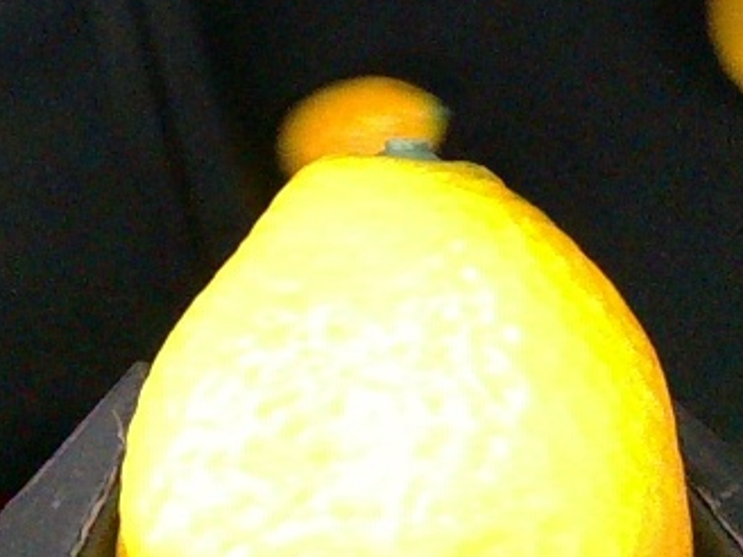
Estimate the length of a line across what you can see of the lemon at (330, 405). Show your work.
Physical size ≈ 4.6 cm
Opposite edges: (139, 405), (671, 405)
Apparent size = 671 − 139 = 532 px
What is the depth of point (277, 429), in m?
0.07
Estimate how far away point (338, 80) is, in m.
0.51
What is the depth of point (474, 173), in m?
0.09
